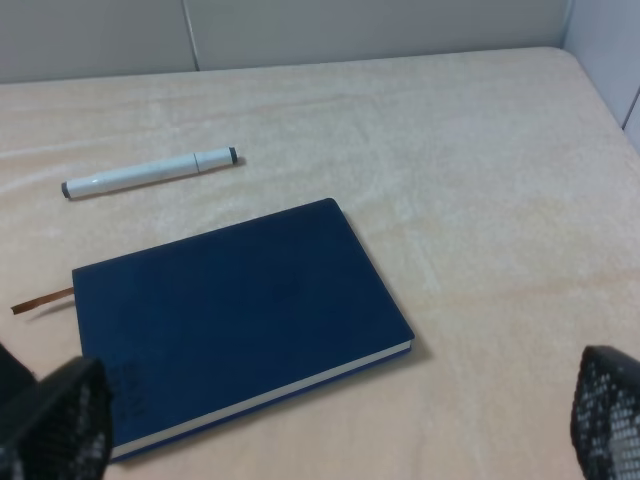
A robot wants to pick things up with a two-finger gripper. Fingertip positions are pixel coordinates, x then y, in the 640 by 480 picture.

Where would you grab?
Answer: [[129, 205], [158, 155]]

